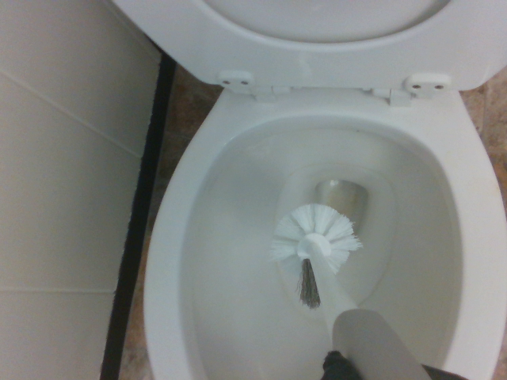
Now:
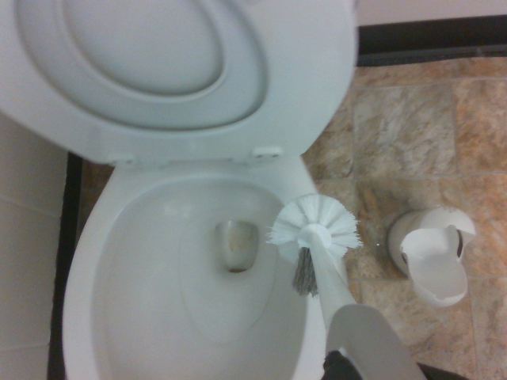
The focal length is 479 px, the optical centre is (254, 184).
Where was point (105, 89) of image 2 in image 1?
out of view
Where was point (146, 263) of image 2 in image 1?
[239, 213]
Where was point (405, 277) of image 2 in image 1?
out of view
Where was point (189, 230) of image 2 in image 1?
[289, 184]
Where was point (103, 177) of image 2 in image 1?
[188, 123]
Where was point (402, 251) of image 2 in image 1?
out of view
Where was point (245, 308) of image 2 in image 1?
[346, 283]
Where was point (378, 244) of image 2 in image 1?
out of view
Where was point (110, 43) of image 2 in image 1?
out of view
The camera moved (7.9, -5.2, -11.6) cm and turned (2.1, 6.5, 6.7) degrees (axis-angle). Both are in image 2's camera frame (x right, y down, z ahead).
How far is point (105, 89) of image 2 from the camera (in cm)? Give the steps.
In image 1: out of view, so can't triangulate
Estimated depth ≈ 47.7 cm
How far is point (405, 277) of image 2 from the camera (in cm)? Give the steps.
In image 1: out of view, so can't triangulate
Estimated depth ≈ 91.3 cm
